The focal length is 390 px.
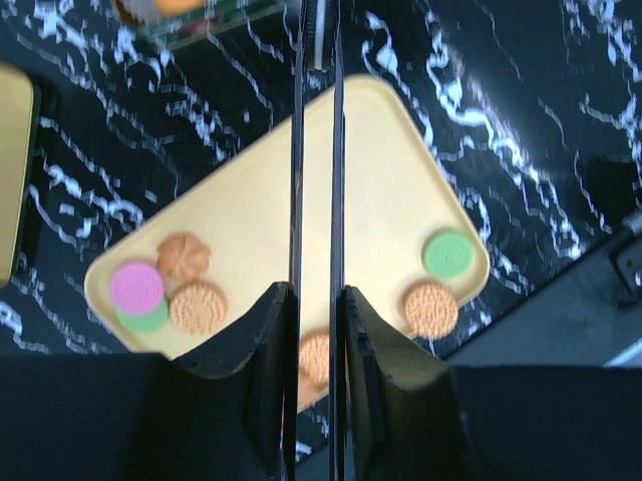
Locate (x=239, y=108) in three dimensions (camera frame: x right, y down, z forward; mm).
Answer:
(-66, -108, 310)

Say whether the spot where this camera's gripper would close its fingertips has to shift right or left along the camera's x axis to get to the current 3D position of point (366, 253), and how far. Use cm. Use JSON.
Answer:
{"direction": "right", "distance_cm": 4.1}

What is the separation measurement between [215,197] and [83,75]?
5.22 inches

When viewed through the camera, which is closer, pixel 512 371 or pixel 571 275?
pixel 512 371

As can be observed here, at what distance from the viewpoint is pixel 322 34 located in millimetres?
156

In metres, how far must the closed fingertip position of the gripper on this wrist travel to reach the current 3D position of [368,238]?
0.203

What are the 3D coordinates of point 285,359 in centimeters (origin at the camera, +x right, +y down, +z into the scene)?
(-1.0, 3.1, 10.7)

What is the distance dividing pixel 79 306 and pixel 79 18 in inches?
9.05

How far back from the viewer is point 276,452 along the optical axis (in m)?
0.092

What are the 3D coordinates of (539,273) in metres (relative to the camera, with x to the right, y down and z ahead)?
(0.209, 0.028, 0.374)

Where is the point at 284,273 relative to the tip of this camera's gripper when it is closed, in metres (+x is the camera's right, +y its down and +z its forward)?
(-0.032, 0.006, 0.198)

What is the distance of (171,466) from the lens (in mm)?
37

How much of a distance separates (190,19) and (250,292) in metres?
0.213

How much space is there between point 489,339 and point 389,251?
142mm

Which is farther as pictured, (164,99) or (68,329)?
(68,329)

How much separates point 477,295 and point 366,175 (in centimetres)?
16.0

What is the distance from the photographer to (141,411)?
31 millimetres

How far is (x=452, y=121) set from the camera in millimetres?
329

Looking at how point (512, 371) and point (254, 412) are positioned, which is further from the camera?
point (254, 412)

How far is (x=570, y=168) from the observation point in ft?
1.147

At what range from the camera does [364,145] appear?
32.4 cm

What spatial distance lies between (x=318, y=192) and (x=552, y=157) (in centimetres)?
21.1

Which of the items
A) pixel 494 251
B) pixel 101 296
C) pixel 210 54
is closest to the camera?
pixel 210 54

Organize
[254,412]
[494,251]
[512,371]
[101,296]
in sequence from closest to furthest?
[512,371] < [254,412] < [101,296] < [494,251]

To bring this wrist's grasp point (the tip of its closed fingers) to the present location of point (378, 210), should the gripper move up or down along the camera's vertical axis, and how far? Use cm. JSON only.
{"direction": "up", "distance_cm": 4.8}

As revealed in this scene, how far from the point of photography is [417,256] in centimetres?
35.5

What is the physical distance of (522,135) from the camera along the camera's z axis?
0.337 metres
